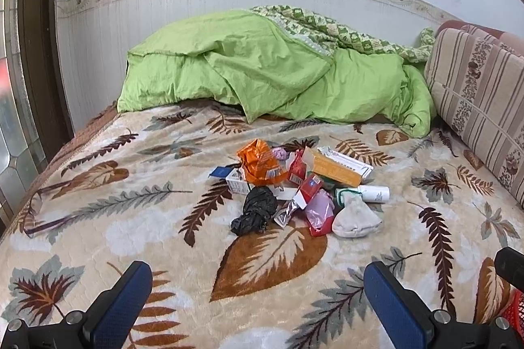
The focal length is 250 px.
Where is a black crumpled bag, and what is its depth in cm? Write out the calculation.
Pixel: (255, 210)
Opposite edges: (241, 236), (270, 189)
Span in pixels = √((270 - 241)² + (236 - 189)²) = 55 px
Actual span ≈ 8.1 cm
Depth = focal length × actual span / span in pixels = 250 × 8.1 / 55 = 36.8 cm
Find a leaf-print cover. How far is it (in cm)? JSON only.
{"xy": [138, 204], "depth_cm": 37.8}
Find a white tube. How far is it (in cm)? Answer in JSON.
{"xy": [375, 193], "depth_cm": 40.7}
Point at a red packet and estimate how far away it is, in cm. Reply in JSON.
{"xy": [310, 190], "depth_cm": 36.0}
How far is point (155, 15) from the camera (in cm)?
78.2
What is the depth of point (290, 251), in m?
0.321
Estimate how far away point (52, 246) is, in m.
0.281
